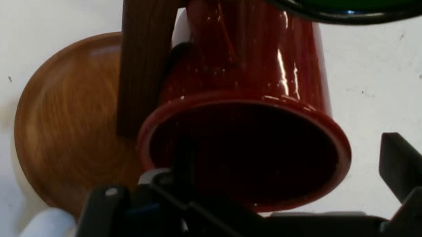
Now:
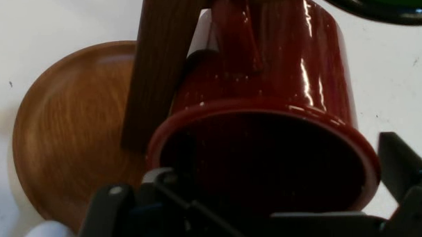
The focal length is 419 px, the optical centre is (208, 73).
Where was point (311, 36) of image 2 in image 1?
[286, 26]
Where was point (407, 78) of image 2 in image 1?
[393, 54]
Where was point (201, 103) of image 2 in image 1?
[182, 97]
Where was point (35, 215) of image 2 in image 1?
[39, 202]
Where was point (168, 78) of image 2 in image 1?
[153, 72]
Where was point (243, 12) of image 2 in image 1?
[216, 11]
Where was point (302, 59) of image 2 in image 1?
[278, 49]
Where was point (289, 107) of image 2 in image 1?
[264, 97]
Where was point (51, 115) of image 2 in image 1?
[49, 107]
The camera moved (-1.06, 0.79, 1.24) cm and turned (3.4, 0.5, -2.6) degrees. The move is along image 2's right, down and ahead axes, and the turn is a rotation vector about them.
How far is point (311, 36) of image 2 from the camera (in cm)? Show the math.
In image 1: (286, 26)
Lens distortion: small
With the camera's turn undone = (286, 26) rotated by (-3.4, -0.5, 2.6) degrees = (283, 55)
Disparity in x = 283 - 311 = -28 px
Pixels from centre = 283 - 208 = 75 px
Depth = (focal length * move right - pixels from centre * move ahead) / disparity = (419 * (-1.06) - 75 * 1.24) / (-28) = (-444.14 - 93) / (-28) = -537.14 / (-28) = 19.2 cm
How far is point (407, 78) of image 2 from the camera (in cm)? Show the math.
In image 1: (393, 54)
Lens distortion: small
With the camera's turn undone = (393, 54) rotated by (-3.4, -0.5, 2.6) degrees = (389, 87)
Disparity in x = 389 - 407 = -18 px
Pixels from centre = 389 - 208 = 181 px
Depth = (focal length * move right - pixels from centre * move ahead) / disparity = (419 * (-1.06) - 181 * 1.24) / (-18) = (-444.14 - 224.44) / (-18) = -668.58 / (-18) = 37.1 cm
